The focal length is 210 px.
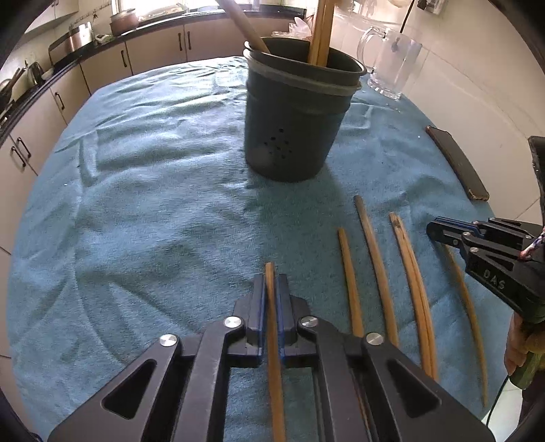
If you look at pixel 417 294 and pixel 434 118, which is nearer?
pixel 417 294

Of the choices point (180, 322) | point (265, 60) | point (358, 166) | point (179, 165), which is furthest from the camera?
point (358, 166)

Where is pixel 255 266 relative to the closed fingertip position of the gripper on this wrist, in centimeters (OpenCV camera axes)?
(-1.0, -0.9, 0.5)

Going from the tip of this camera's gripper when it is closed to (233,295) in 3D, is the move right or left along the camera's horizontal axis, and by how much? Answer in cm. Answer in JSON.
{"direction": "left", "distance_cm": 2.3}

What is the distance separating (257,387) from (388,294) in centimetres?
10.8

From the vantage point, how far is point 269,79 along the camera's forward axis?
0.10 metres

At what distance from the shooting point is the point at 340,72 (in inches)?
3.38

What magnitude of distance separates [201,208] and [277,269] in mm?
72

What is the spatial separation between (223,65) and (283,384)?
1.494 feet

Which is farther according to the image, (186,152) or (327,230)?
(186,152)

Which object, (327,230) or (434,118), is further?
(434,118)

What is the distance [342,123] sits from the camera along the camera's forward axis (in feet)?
0.75

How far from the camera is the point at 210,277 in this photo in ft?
0.42

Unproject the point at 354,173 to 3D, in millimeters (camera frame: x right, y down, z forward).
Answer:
(81, -52, 188)

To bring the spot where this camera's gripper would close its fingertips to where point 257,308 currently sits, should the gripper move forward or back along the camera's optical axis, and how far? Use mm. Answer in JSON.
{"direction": "back", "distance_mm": 47}

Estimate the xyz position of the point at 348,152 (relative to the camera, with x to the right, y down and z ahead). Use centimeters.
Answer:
(8.2, -7.8, 20.2)

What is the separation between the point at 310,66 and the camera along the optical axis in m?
0.08

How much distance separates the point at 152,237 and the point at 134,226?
2.0 cm

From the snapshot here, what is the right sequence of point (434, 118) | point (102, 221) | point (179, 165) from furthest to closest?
point (434, 118) > point (179, 165) > point (102, 221)

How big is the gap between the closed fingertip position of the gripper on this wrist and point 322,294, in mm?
35

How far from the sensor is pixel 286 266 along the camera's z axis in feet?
0.45

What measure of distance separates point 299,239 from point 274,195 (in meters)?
0.04

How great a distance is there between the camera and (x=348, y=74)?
8.8cm

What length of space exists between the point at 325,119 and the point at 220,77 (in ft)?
0.83

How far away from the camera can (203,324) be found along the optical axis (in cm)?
11.3

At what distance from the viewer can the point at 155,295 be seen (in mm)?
117

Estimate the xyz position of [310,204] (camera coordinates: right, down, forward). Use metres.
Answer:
(0.031, -0.018, 0.164)
